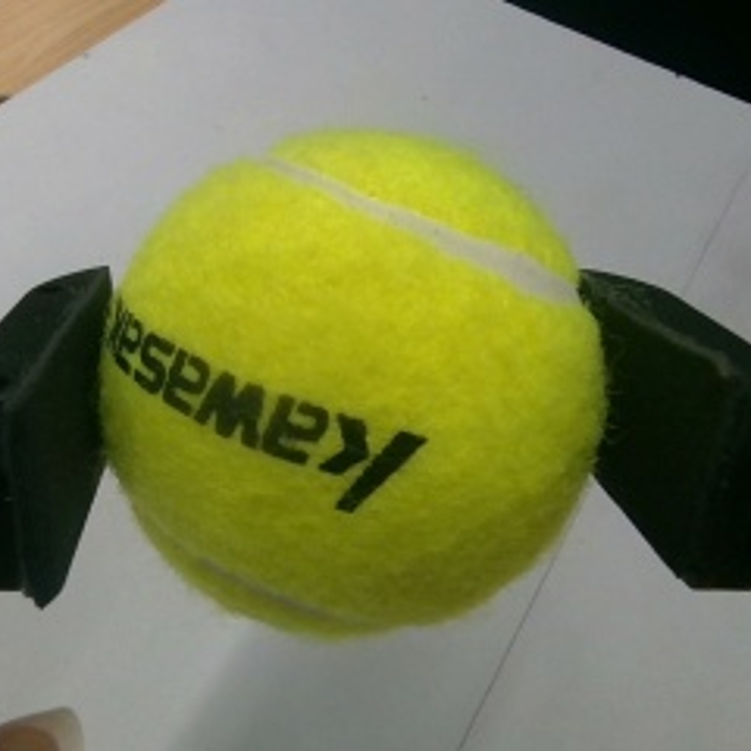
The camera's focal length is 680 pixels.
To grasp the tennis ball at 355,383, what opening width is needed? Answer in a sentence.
The estimated width of the tennis ball at 355,383 is 7 cm.
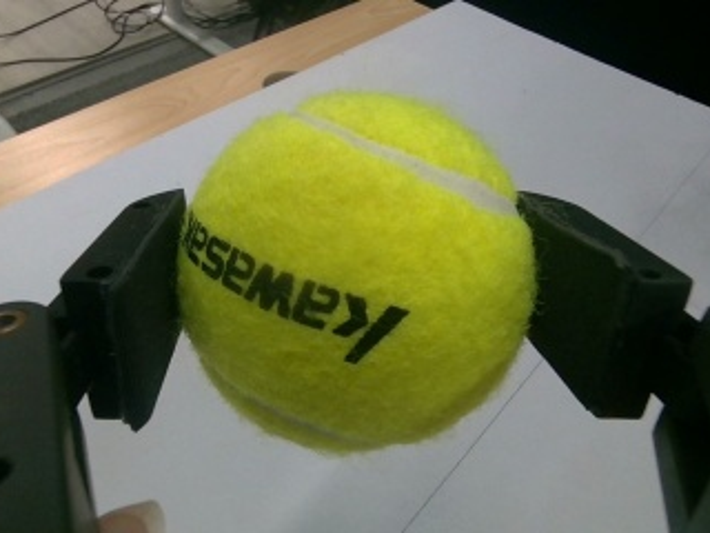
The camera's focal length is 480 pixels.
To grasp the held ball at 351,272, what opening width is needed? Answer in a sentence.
The estimated width of the held ball at 351,272 is 7 cm.
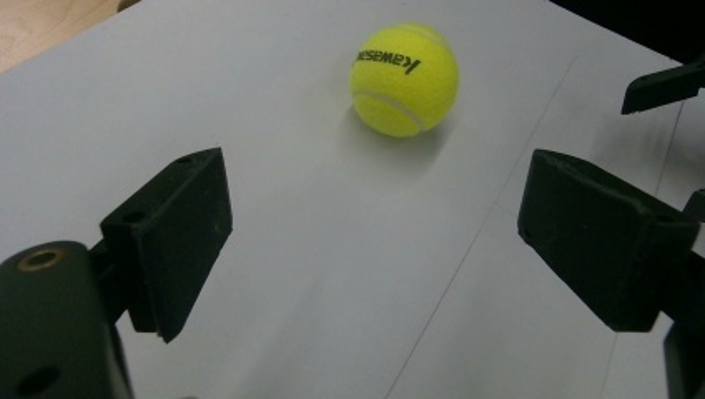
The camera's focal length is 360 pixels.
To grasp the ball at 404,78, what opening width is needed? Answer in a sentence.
The estimated width of the ball at 404,78 is 6 cm.
